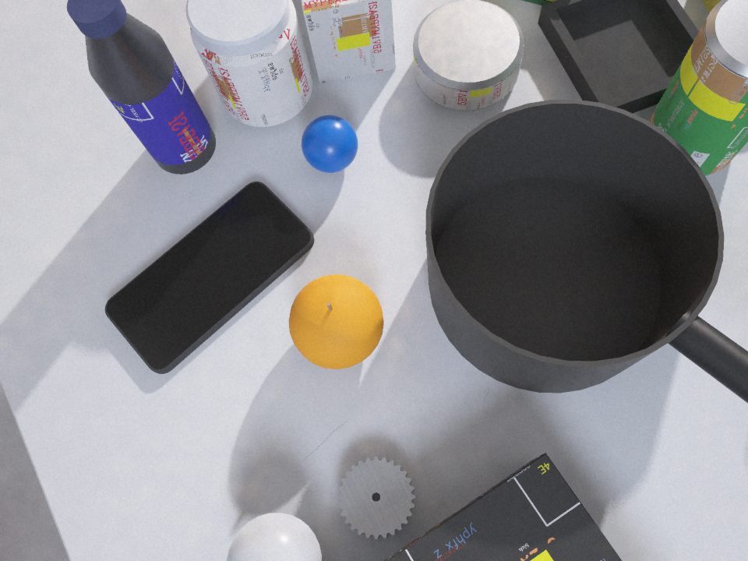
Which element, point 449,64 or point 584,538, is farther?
point 449,64

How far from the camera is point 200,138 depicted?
0.503 metres

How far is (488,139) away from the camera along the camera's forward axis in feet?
1.411

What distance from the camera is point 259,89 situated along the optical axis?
0.484m

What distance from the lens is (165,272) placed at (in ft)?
1.605

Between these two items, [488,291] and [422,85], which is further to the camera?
[422,85]

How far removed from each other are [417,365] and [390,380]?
0.069 feet

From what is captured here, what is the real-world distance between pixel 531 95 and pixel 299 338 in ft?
0.895

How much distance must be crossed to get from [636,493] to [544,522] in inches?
3.39

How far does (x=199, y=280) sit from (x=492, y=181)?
0.228 metres

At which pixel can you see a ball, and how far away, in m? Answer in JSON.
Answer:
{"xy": [329, 143], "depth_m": 0.480}

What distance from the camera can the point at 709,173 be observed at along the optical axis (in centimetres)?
48.6

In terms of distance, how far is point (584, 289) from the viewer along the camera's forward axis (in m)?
0.466

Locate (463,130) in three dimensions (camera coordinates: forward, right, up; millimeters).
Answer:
(521, 70, 118)

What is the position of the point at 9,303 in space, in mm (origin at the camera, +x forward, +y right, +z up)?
(499, -274, -17)

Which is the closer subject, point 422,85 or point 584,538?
point 584,538

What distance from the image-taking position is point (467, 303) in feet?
1.539

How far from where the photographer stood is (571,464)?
16.99 inches

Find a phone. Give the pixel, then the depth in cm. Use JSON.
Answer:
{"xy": [208, 276], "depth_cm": 48.5}
